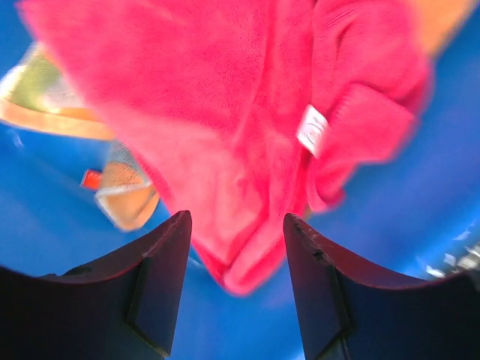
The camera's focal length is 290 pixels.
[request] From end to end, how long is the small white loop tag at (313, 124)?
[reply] 2.5 cm
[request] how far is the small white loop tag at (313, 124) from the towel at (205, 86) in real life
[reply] 7.8 cm
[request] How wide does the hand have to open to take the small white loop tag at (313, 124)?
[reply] 1.6 cm
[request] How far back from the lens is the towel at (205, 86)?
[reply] 19.8 cm
